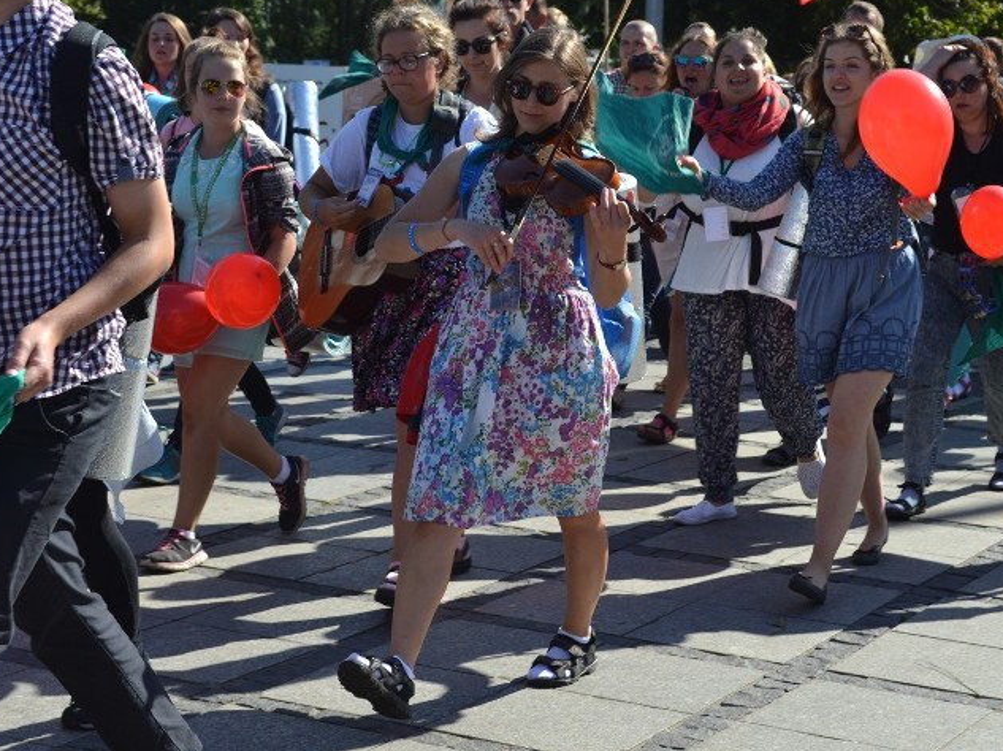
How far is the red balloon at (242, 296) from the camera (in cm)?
617.6
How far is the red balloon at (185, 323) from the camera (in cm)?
621.9
